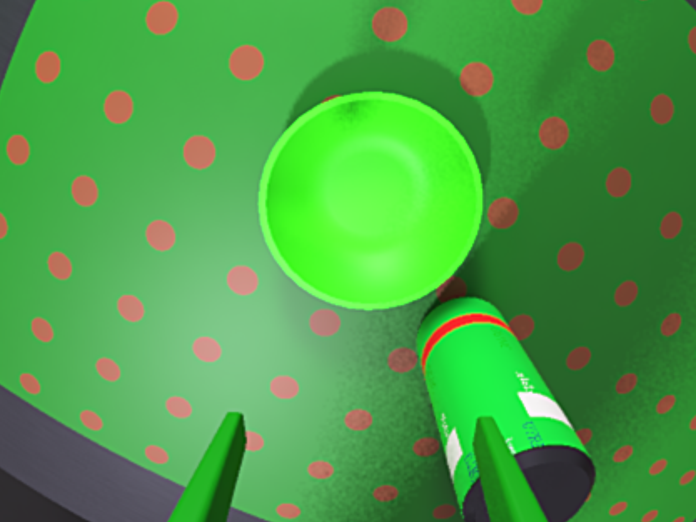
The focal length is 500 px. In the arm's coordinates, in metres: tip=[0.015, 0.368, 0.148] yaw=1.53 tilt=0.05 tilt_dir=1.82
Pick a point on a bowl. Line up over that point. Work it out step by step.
Bowl: pixel (371, 200)
Going straight down, the gripper lands at: (351, 280)
Error right in the image ≈ 0.010 m
Error up in the image ≈ 0.038 m
Image right, in the arm's axes = (cos(yaw), sin(yaw)) = (cos(1.53), sin(1.53)) = (0.041, 0.999)
Image up, in the arm's axes = (-sin(yaw), cos(yaw)) = (-0.999, 0.041)
Move = error right × image right + error up × image up = 0.010 × (0.041, 0.999) + 0.038 × (-0.999, 0.041) = (-0.038, 0.012) m
New position = tip + move = (0.015, 0.368) + (-0.038, 0.012) = (-0.023, 0.380) m
Length of the move = √((-0.038)² + 0.012²) = 0.040 m
Already lined up (within 0.02 m)? 0.040 ≥ 0.02, so no
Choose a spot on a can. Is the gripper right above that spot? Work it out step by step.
Can: pixel (504, 389)
Going straight down, the gripper lands at: (351, 280)
Error right in the image ≈ 0.060 m
Error up in the image ≈ -0.017 m
Image right, in the arm's axes = (cos(yaw), sin(yaw)) = (cos(1.53), sin(1.53)) = (0.041, 0.999)
Image up, in the arm's axes = (-sin(yaw), cos(yaw)) = (-0.999, 0.041)
Move = error right × image right + error up × image up = 0.060 × (0.041, 0.999) + (-0.017) × (-0.999, 0.041) = (0.019, 0.059) m
New position = tip + move = (0.015, 0.368) + (0.019, 0.059) = (0.034, 0.427) m
Length of the move = √(0.019² + 0.059²) = 0.062 m
Lined up (within 0.02 m)? 0.062 ≥ 0.02, so no
